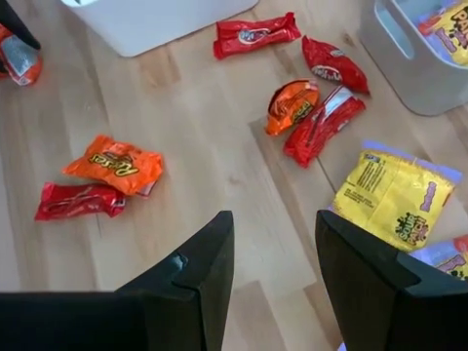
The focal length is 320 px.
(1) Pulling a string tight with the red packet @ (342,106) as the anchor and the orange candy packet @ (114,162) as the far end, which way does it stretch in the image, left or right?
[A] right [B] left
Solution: B
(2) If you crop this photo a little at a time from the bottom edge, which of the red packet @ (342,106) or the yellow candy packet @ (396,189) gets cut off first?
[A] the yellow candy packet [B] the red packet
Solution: A
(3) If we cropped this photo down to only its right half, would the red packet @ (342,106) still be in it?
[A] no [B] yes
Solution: B
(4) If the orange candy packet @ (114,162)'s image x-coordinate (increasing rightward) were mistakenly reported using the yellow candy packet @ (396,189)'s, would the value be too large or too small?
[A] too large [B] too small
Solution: A
